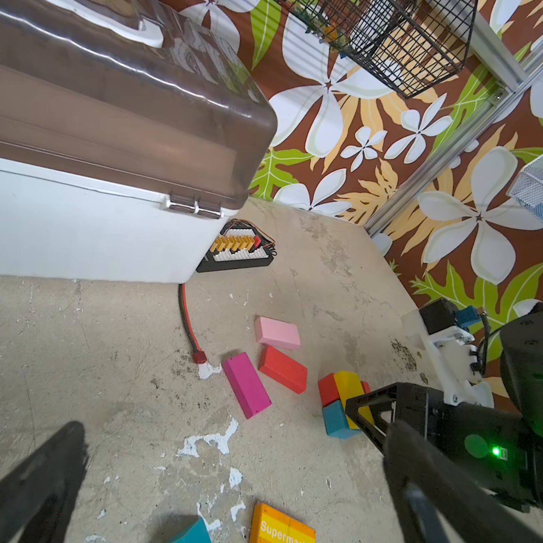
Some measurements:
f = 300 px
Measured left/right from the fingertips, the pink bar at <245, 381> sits 13 mm right.
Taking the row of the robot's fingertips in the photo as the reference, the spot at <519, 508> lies below it.
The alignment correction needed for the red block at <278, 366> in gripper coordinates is 54 mm right and 173 mm down.
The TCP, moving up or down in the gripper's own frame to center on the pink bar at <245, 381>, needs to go 163 mm down.
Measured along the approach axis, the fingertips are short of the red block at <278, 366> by 213 mm.
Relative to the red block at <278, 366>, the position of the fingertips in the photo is lower.
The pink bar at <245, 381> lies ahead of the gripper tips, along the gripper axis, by 182 mm.
